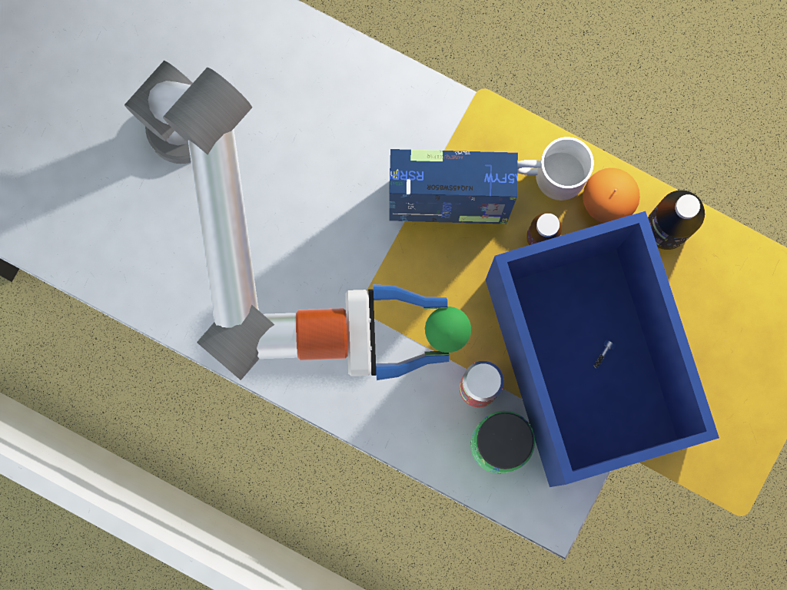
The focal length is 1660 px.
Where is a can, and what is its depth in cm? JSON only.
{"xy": [481, 383], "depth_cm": 216.3}
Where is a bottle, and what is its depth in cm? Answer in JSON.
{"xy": [676, 219], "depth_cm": 218.3}
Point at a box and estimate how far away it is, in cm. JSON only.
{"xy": [452, 186], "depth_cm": 212.9}
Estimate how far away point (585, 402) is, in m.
2.291
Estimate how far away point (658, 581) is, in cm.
314.2
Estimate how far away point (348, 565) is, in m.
3.146
